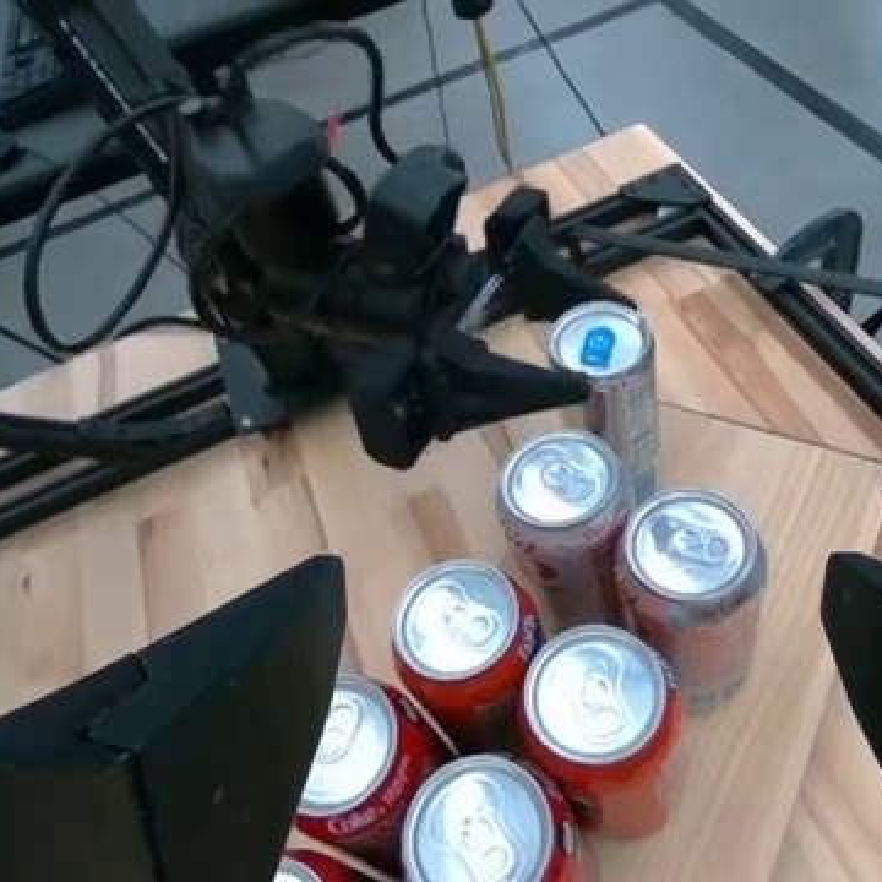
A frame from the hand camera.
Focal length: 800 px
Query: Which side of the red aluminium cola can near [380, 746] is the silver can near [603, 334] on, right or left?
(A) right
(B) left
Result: A
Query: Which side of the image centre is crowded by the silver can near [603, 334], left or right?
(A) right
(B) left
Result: A
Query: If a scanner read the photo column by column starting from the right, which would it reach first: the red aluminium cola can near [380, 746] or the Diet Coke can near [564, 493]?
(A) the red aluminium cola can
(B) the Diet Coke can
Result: B
